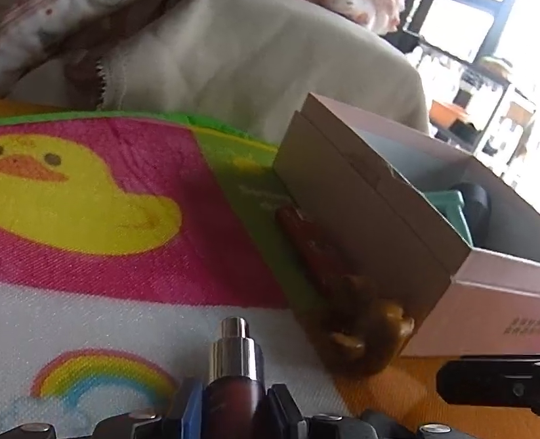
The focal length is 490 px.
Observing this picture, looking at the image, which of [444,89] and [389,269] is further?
[444,89]

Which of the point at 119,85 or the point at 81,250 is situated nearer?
the point at 81,250

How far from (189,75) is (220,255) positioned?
0.694 ft

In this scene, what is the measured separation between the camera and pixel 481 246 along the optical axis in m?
0.398

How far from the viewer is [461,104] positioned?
262.3 cm

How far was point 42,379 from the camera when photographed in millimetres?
141

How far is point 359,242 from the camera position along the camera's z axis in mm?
281

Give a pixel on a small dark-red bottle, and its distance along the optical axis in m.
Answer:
(236,422), 0.124 m

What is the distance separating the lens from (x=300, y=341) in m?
0.221

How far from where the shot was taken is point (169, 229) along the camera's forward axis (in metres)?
0.258

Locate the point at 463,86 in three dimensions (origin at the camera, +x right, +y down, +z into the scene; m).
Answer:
(1.079, -0.757, 2.528)

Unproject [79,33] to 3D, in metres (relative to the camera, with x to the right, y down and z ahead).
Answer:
(-0.177, -0.182, 0.423)

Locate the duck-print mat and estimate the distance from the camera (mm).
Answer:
(72, 198), 243 mm

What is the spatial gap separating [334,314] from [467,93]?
265.1cm

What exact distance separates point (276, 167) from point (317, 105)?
0.204 ft

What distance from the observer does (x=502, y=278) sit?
0.772ft

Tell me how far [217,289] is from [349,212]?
0.104 meters

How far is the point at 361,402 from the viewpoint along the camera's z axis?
0.201 m

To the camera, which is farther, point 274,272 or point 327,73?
point 327,73
